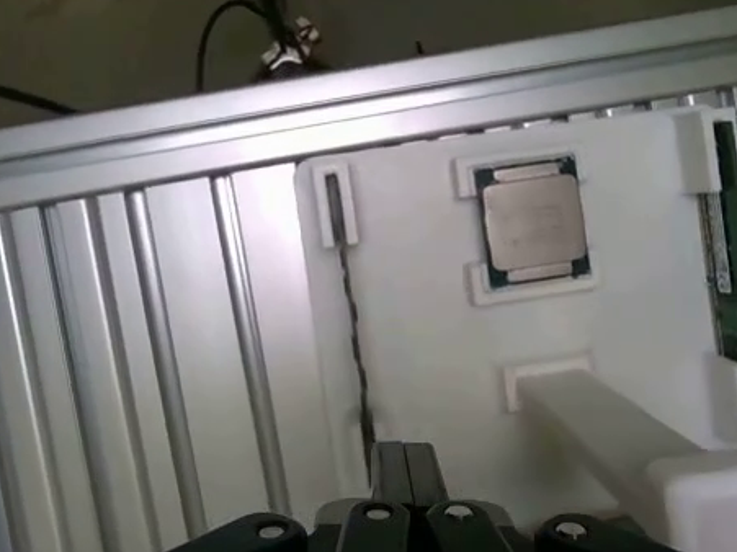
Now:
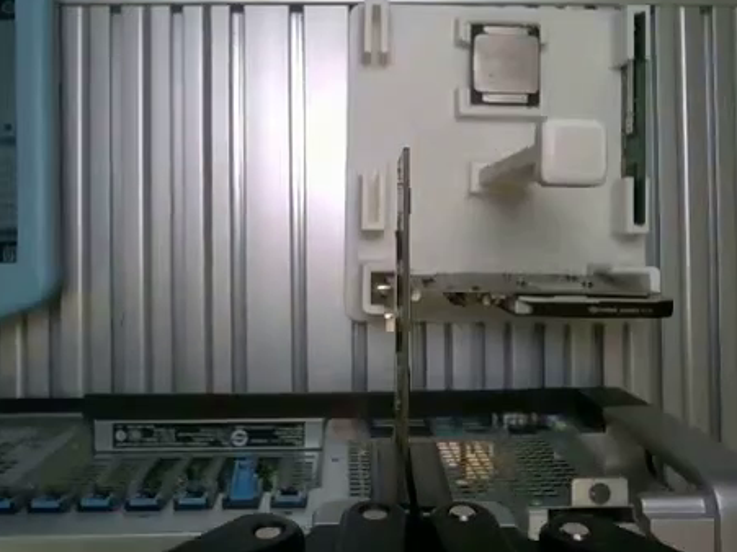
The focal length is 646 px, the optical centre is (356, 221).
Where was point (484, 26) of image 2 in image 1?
[494, 171]
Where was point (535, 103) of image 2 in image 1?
[583, 271]
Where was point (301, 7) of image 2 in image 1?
[227, 173]
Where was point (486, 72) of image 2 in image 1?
[506, 240]
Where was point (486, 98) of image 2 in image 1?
[512, 277]
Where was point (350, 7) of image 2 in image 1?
[296, 164]
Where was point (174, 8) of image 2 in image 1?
[44, 208]
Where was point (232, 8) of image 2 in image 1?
[128, 194]
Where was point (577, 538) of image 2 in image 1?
on the gripper
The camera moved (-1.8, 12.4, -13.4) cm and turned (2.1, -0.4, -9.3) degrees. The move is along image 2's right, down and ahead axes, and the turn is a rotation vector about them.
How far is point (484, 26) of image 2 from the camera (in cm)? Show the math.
Same point in image 1: (494, 171)
Lens distortion: small
Without the rotation = (494, 171) rotated by (-2.1, 0.4, 9.3) degrees = (503, 218)
Disparity in y = 218 - 26 = 192 px
Pixels from centre = 218 - 221 = -3 px
Depth = (focal length · move down - pixels from centre · move ahead) / disparity = (646 · 12.4 - (-3) · (-13.4)) / 192 = (8010.4 - 40.2) / 192 = 7970.2 / 192 = 41.5 cm
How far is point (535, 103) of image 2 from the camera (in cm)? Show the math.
Same point in image 1: (583, 271)
Lens distortion: small
Without the rotation = (583, 271) rotated by (-2.1, 0.4, 9.3) degrees = (576, 332)
Disparity in y = 332 - 103 = 229 px
Pixels from centre = 332 - 221 = 111 px
Depth = (focal length · move down - pixels from centre · move ahead) / disparity = (646 · 12.4 - 111 · (-13.4)) / 229 = (8010.4 - (-1487.4)) / 229 = 9497.8 / 229 = 41.5 cm
